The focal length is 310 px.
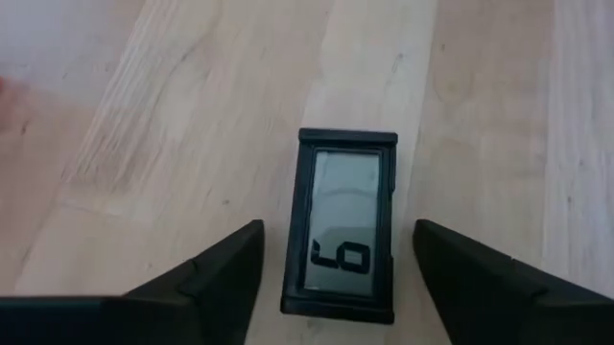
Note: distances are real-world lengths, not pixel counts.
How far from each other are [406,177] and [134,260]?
0.107 m

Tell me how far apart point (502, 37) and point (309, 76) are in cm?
8.2

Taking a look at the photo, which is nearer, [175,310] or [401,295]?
[175,310]

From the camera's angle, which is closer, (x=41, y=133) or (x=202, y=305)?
(x=202, y=305)

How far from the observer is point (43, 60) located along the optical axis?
149 millimetres

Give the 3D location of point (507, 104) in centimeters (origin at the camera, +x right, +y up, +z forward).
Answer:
(7.7, 2.8, 12.0)

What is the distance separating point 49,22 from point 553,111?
0.767 feet

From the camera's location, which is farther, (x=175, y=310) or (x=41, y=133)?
(x=41, y=133)

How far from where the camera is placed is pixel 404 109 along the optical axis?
0.124 meters

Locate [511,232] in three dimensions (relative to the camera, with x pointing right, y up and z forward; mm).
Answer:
(70, -20, 107)

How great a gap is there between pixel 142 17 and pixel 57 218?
10.0 cm

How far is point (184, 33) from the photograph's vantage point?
0.477 ft

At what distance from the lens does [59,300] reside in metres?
0.036

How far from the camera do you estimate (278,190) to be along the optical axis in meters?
0.119

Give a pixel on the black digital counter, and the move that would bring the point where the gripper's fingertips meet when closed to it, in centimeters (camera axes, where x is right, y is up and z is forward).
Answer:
[342, 225], offset (0.1, 0.3, -0.8)

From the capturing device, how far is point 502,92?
122 mm

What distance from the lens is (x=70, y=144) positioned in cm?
13.4

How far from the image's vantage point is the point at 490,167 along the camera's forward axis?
114 mm
